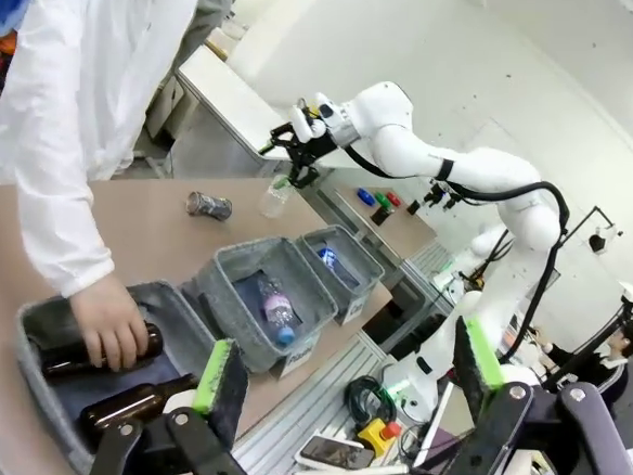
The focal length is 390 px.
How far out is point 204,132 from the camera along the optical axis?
2452 mm

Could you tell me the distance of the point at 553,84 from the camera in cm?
274.9

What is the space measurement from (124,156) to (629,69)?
2.926 meters

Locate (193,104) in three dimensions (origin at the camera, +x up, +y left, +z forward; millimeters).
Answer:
(963, 900, 2658)

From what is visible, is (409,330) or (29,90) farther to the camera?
(409,330)

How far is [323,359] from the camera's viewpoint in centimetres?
83.7

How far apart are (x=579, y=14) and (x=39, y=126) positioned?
2.751 m

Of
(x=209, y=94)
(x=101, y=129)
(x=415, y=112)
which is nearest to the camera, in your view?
(x=101, y=129)

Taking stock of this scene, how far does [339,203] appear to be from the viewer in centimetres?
215.8

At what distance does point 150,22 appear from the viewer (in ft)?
2.043

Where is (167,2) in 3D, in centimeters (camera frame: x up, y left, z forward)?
(45.0, 29.0, 62.5)

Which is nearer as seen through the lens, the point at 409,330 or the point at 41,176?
the point at 41,176

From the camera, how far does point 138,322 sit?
45.2cm

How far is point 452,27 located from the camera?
301.3 cm

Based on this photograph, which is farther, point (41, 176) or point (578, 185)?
point (578, 185)

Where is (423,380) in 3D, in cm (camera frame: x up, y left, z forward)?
(-40.8, -30.3, 104.6)

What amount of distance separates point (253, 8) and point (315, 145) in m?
1.804

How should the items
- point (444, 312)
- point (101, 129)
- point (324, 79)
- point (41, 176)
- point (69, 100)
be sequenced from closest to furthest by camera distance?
point (41, 176) < point (69, 100) < point (101, 129) < point (444, 312) < point (324, 79)

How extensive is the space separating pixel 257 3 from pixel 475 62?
198.7 cm

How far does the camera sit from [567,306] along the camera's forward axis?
3.059 m

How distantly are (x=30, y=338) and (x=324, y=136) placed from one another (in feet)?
2.117

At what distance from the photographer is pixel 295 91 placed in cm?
252.1

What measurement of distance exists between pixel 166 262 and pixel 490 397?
0.729 m
